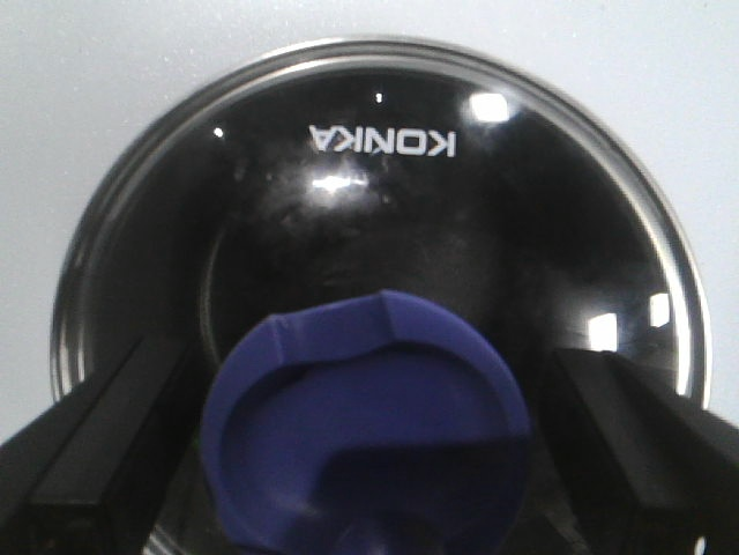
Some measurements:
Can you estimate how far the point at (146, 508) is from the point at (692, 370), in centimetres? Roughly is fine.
Approximately 15 centimetres.
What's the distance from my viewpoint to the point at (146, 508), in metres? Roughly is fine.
About 0.09 metres from the camera.
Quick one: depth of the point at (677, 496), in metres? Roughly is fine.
Its depth is about 0.08 metres.
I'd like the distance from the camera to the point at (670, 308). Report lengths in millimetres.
Somewhere near 171 millimetres.
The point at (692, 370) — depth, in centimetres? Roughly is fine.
17 centimetres or so.
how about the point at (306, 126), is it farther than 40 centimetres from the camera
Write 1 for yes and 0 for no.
0
